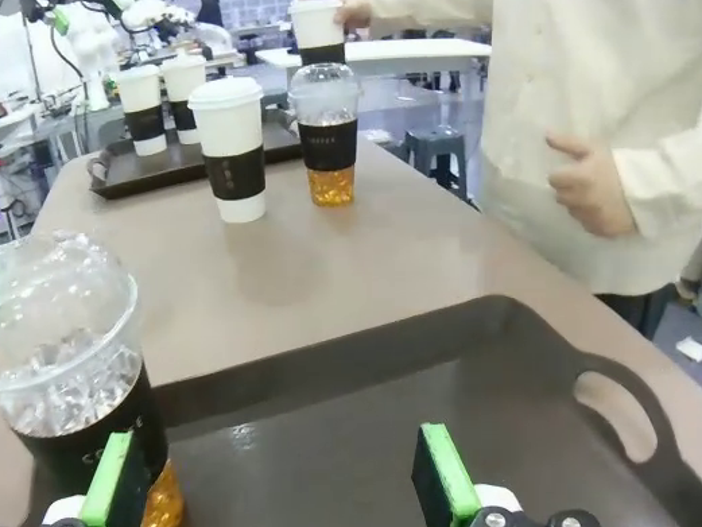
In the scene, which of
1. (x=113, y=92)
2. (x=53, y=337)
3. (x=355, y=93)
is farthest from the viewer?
(x=113, y=92)

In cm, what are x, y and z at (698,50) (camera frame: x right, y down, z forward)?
(35.3, -21.9, 37.1)

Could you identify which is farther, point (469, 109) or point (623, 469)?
point (469, 109)

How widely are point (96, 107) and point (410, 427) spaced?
2498 mm

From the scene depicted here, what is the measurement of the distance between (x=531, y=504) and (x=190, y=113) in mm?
856

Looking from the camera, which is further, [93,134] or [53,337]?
[93,134]

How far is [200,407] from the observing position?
0.324 metres

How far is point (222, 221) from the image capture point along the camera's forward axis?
0.610m

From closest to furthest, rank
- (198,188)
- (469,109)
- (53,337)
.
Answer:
(53,337) → (198,188) → (469,109)

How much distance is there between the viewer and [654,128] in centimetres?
44.4

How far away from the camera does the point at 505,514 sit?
8.5cm

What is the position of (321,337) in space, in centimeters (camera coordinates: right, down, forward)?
(-2.5, 6.2, 40.3)

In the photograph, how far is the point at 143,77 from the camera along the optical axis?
79.3cm

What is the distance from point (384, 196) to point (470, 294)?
0.244 m

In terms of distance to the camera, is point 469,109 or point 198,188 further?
point 469,109

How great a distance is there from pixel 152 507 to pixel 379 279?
1.003ft

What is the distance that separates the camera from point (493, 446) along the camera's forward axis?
0.294m

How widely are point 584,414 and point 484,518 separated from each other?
0.268m

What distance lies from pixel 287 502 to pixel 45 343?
177 millimetres

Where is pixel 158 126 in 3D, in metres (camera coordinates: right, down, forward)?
(-0.363, -0.266, 0.857)

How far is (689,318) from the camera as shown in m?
1.730

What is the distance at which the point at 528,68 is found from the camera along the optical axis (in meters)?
0.535

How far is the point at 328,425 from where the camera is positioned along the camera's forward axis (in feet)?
1.042
